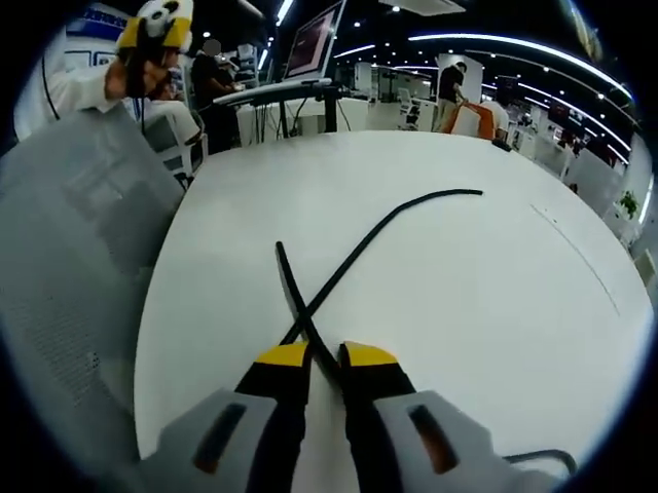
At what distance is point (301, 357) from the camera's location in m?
0.094

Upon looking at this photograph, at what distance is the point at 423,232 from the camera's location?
20.7cm

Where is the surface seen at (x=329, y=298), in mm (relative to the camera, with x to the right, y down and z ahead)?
(1, 37, 154)

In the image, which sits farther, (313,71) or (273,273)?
(313,71)

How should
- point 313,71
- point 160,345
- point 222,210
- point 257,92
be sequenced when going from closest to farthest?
point 160,345
point 222,210
point 257,92
point 313,71

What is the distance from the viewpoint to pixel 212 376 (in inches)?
4.18

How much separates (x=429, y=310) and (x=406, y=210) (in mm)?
133

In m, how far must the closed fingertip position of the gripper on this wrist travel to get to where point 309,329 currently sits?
0.019

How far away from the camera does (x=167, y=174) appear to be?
0.896ft

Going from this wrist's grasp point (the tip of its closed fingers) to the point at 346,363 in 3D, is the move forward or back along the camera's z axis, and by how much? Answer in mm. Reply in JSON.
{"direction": "back", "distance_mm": 29}

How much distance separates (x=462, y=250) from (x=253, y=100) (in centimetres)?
45.1

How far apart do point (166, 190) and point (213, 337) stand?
0.272 metres

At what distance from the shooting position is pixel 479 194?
0.907 feet

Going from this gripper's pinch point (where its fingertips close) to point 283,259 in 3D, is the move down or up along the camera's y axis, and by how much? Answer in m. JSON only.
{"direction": "up", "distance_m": 0.052}

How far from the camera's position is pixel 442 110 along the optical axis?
2503mm

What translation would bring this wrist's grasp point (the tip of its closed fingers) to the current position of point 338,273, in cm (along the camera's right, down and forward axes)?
(0.4, -4.1, 4.1)

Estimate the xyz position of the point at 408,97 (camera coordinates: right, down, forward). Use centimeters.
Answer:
(152.1, -285.3, 317.2)

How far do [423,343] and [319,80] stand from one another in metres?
0.501

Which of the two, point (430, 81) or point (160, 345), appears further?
point (430, 81)

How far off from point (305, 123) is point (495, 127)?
199.8 centimetres

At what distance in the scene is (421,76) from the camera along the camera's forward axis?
3.698 metres

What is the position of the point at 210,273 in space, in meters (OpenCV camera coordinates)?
(-0.106, 0.024, 0.172)

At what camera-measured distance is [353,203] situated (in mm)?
250

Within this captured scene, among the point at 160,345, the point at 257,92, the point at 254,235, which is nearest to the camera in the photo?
the point at 160,345

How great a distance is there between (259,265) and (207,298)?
0.054 m

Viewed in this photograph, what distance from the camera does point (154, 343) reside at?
11.7 centimetres

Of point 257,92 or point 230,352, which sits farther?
point 257,92
